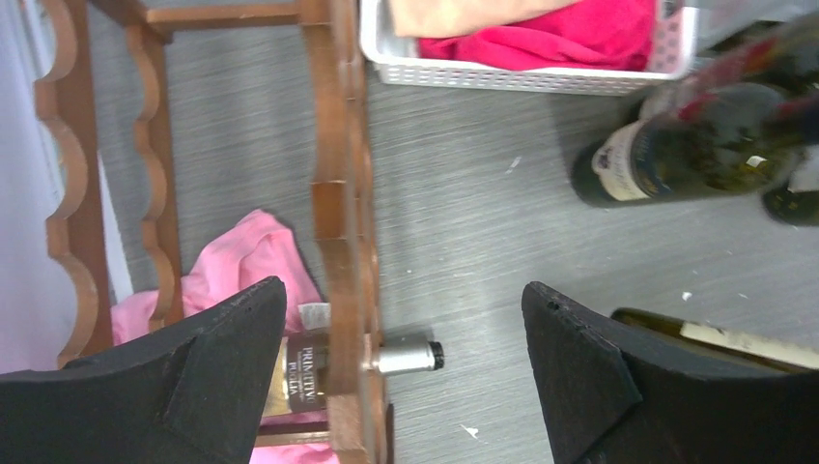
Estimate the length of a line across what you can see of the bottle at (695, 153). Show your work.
True size ≈ 6.5 cm
Edge pixels: (691, 103), (700, 197)
Size in pixels = √((700 - 691)² + (197 - 103)²) = 94 px
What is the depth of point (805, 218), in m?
0.427
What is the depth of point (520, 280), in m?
0.455
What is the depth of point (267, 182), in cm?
44.4
